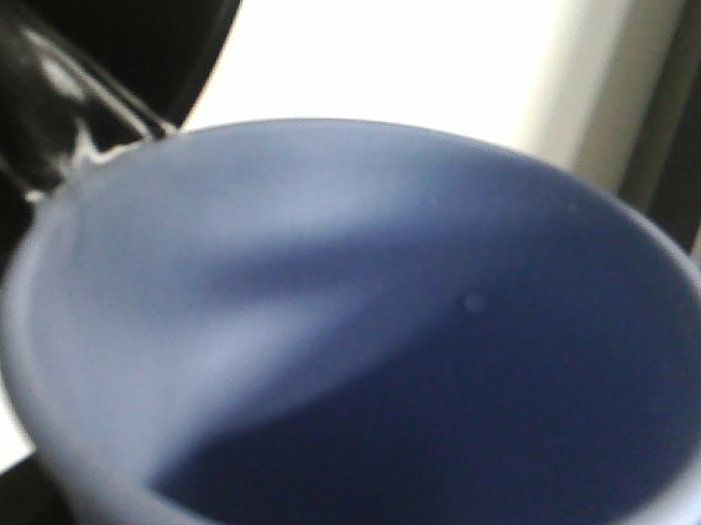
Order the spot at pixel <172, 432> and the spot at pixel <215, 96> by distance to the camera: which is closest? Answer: The spot at pixel <172, 432>.
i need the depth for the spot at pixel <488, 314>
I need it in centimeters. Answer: 10.4 centimetres.
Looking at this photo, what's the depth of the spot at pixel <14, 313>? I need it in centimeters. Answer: 7.2 centimetres.
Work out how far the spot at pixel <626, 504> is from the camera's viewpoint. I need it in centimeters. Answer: 7.0 centimetres.
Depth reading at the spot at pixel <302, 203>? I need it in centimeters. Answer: 10.3 centimetres.
